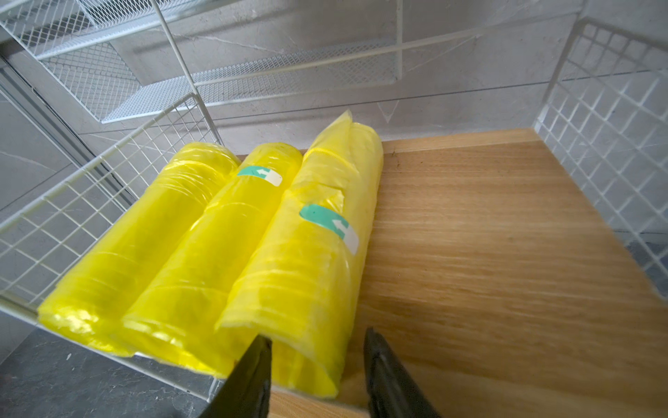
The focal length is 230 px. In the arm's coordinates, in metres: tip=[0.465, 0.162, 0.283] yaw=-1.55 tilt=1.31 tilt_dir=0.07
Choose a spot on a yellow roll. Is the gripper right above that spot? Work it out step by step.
Yellow roll: pixel (307, 235)
Going straight down, the gripper lands at: (323, 342)
Gap right in the picture ≈ 0.000 m
Gap up in the picture ≈ 0.024 m
Picture right, in the arm's axes = (cos(yaw), sin(yaw)) = (cos(-1.55), sin(-1.55)) = (0.021, -1.000)
Picture up, in the arm's axes = (-sin(yaw), cos(yaw)) = (1.000, 0.021)
Move = gap right × picture right + gap up × picture up = 0.000 × (0.021, -1.000) + 0.024 × (1.000, 0.021) = (0.024, 0.001) m
New position = tip + move = (0.465, 0.162) + (0.024, 0.001) = (0.489, 0.163) m
Length of the move = √(0.024² + 0.001²) = 0.024 m
Lined up (within 0.02 m)? 0.024 ≥ 0.02, so no
